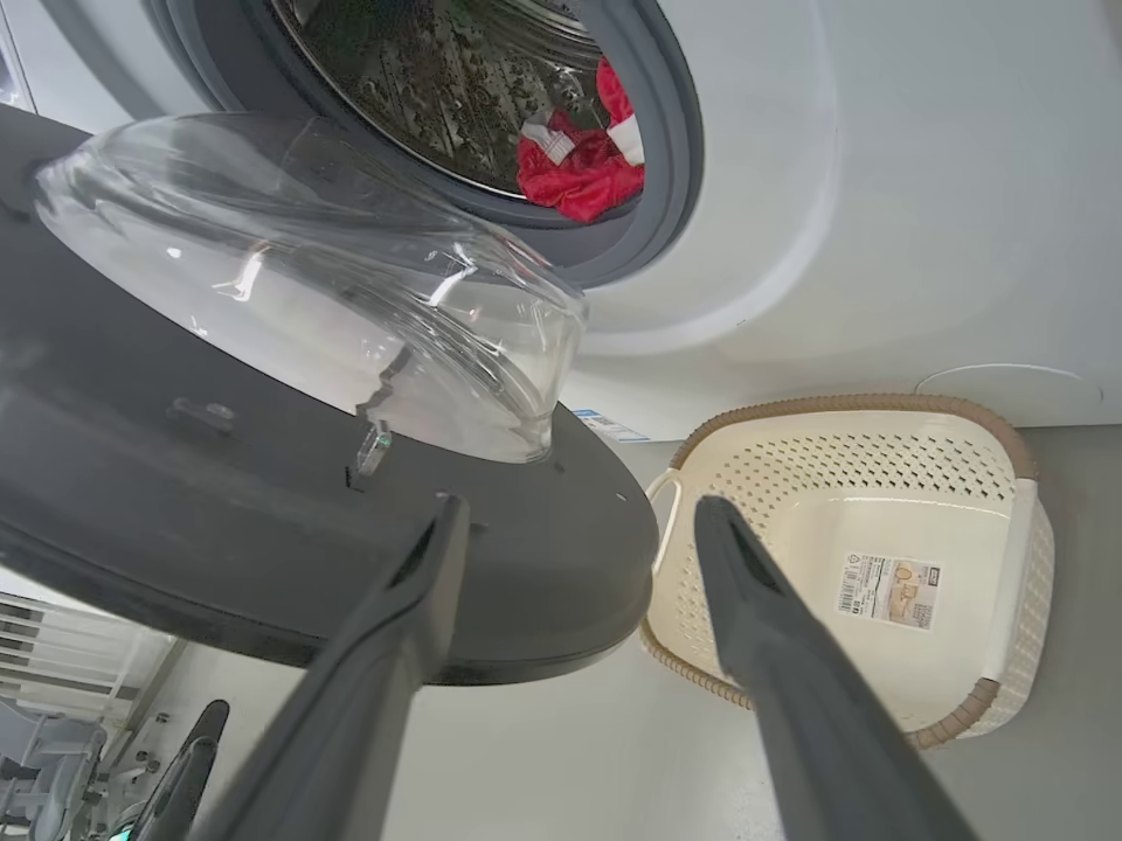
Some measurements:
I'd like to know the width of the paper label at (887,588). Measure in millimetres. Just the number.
55
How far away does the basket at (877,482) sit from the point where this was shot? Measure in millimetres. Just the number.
518
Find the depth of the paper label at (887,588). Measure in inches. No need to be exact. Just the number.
20
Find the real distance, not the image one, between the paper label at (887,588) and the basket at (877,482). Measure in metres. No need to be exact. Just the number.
0.09
